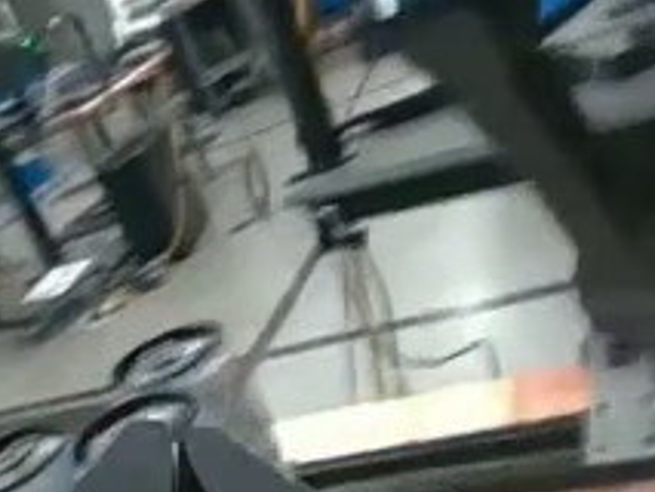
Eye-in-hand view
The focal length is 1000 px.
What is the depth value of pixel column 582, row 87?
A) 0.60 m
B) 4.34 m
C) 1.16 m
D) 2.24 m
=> C
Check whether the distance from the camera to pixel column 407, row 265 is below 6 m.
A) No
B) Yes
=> B
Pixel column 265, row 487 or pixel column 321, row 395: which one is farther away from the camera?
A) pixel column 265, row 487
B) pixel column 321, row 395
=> B
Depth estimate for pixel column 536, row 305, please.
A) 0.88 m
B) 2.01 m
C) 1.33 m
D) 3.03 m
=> D
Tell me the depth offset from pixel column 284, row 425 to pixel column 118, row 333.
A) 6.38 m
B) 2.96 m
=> B
